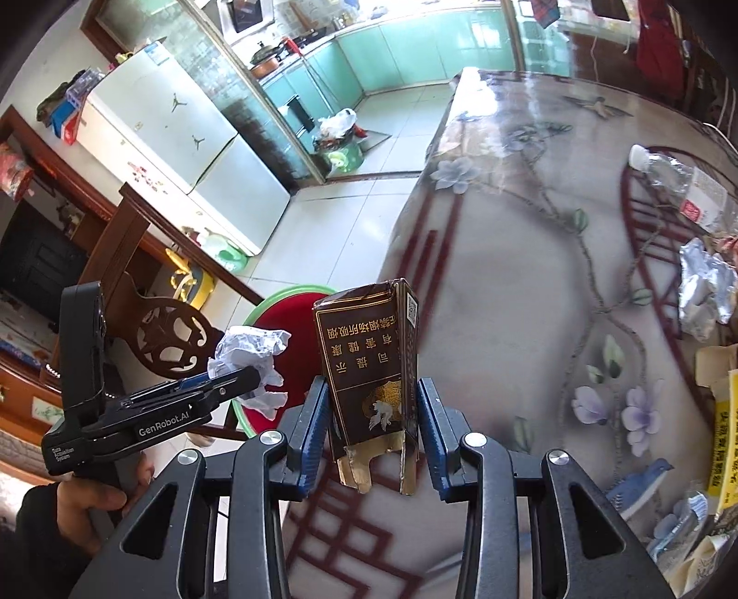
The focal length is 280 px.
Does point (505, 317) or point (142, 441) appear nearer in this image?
point (142, 441)

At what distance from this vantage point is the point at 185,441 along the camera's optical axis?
4.007ft

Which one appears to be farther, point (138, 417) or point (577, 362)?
point (577, 362)

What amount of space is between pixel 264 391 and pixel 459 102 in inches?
19.23

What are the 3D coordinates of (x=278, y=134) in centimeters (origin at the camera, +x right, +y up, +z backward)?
(-54.1, 104.7, -139.0)

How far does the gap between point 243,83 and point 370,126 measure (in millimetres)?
1072

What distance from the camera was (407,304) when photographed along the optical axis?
4.48 inches

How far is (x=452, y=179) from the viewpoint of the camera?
0.287 m

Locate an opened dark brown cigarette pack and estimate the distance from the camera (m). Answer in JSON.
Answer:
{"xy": [369, 368], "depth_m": 0.110}

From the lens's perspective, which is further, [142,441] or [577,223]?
[577,223]

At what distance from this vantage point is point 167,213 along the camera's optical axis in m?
1.352

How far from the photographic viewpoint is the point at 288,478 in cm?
6.5

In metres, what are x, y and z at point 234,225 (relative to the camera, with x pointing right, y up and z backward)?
(-0.748, 0.472, -1.389)

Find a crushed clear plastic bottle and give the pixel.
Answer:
(678, 179)

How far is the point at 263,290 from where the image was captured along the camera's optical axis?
146.6cm

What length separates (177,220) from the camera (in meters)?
1.413

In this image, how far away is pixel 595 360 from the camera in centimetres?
16.2

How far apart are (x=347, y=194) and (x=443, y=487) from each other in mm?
1648

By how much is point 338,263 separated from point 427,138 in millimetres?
1016
